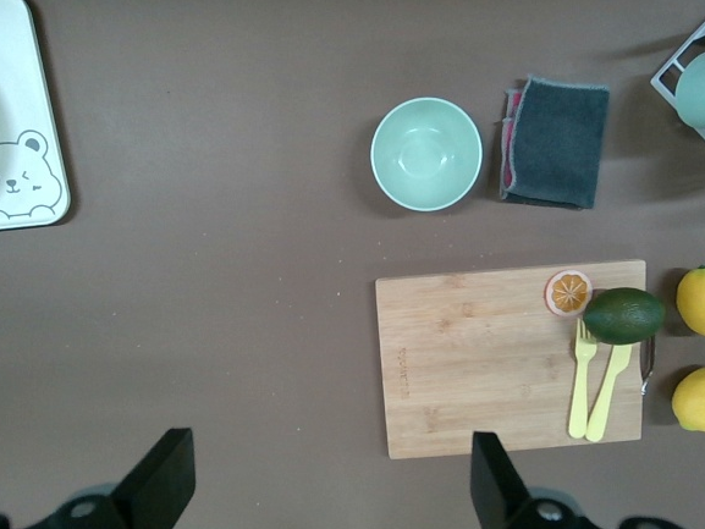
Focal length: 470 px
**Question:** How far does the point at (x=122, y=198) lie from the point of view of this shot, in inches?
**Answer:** 22.9 inches

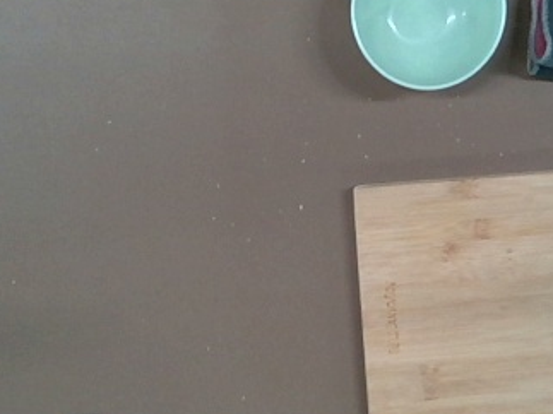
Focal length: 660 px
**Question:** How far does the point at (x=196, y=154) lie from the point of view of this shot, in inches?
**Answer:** 23.0 inches

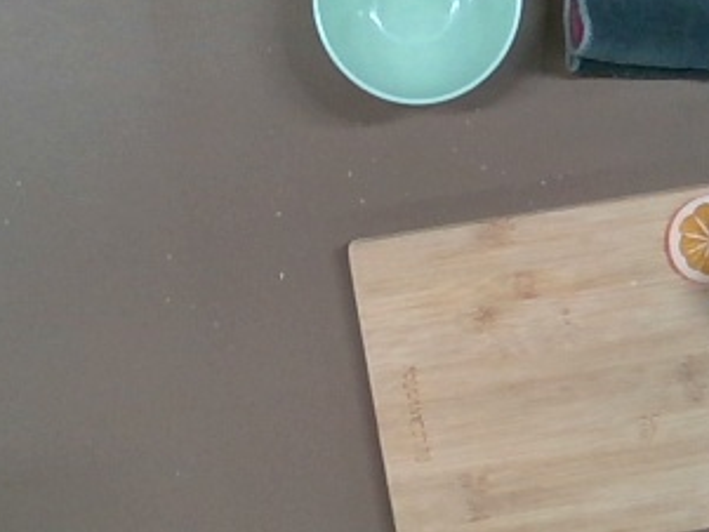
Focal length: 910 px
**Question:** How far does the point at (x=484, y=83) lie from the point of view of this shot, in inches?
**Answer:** 22.9 inches

